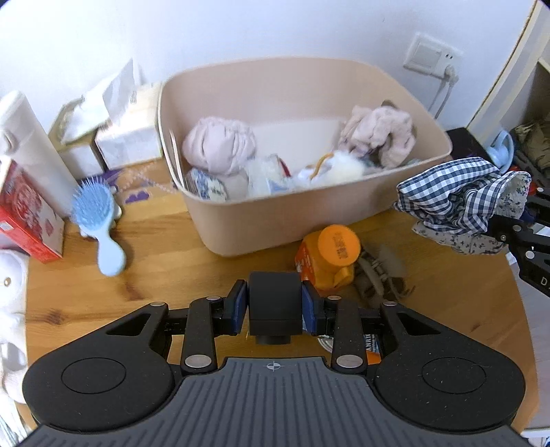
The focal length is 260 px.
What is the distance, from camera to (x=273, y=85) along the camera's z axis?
0.308 m

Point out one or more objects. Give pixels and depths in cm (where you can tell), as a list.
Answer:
- beige bin (261,220): 19.4 cm
- red carton (24,213)
- orange-lidded jar (335,256): 19.8 cm
- white flask (31,147)
- blue hairbrush (100,220): 25.2 cm

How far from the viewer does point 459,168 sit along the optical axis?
0.141 m

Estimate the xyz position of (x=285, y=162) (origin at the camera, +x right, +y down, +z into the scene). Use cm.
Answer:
(1.6, -9.0, 34.4)

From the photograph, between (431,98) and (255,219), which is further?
(431,98)

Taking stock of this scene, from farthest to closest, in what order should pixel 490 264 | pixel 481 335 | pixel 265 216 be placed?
pixel 490 264 → pixel 481 335 → pixel 265 216

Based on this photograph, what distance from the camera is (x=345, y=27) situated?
32.2 cm

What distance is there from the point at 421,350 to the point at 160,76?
44.4cm

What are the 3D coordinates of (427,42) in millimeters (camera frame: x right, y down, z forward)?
(307, -371, 342)

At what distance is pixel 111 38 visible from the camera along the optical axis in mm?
241

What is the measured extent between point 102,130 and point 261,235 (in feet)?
0.822

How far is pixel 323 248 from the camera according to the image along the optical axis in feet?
0.659

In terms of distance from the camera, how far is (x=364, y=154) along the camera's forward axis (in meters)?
0.277

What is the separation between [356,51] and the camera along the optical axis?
36.7cm

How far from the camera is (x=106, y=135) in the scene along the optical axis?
0.261m

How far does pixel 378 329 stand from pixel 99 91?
0.434 metres

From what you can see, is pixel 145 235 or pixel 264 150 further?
pixel 264 150

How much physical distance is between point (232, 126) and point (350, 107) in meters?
0.213
